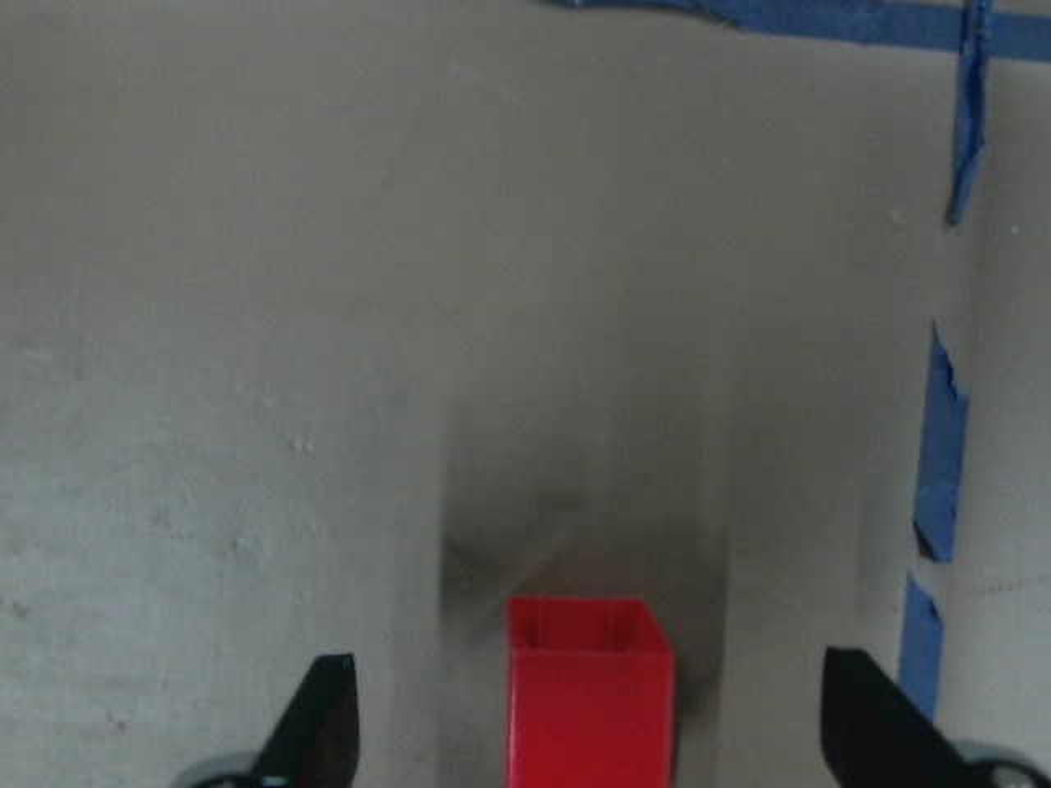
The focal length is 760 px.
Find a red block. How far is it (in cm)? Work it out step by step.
Location: (593, 664)
Edges: (509, 692), (672, 692)
Size in pixels = 672 - 509 = 163 px
Actual size ≈ 3.0 cm
Distance = focal length * actual size / size in pixels = 760 * 3.0 / 163 = 14.0 cm
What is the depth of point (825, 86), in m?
0.168
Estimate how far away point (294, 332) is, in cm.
16.6
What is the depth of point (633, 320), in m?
0.169
